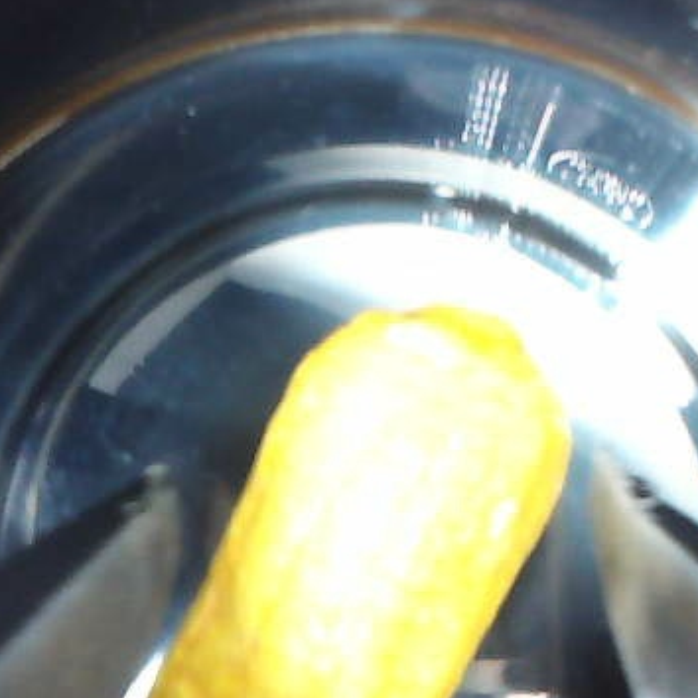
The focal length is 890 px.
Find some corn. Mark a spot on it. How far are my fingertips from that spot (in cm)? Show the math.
Where the fingertips would meet: pixel (388, 492), depth ≈ 13.4 cm
Corn: pixel (373, 543), depth ≈ 11.1 cm
Ahead = object depth − fingertip depth = 11.1 − 13.4 = -2.3 cm
Right of the fingertips ≈ -0.2 cm
Down from the fingertips ≈ 0.2 cm
Distance = √(ahead² + right² + down²) = √((-2.3)² + (-0.2)² + 0.2²) = 2.3 cm
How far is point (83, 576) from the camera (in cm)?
9.7
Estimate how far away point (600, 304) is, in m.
0.166
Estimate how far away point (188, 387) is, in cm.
16.3
